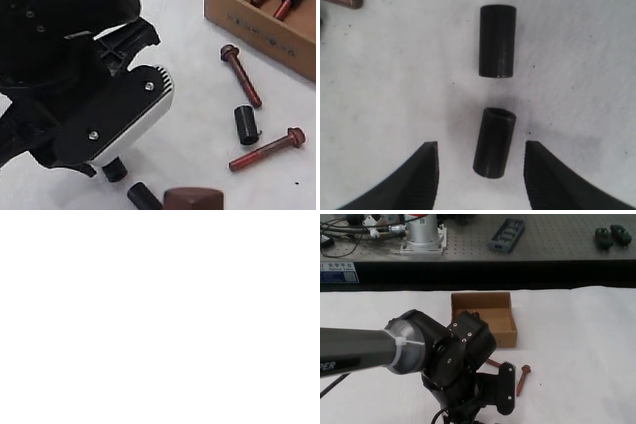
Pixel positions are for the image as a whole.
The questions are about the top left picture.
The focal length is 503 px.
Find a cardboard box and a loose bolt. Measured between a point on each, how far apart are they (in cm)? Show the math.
Cardboard box: at (267, 27), depth ~ 48.8 cm
Loose bolt: at (242, 75), depth ~ 49.2 cm
Difference across the image ~ 5.3 cm
Depth difference = 49.2 - 48.8 = 0.4 cm
Distance = sqrt(difference across the image**2 + depth difference**2) = sqrt(5.3**2 + 0.4**2) = 5.3 cm
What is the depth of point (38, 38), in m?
0.266
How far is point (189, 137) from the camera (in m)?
0.466
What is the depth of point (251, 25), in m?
0.501
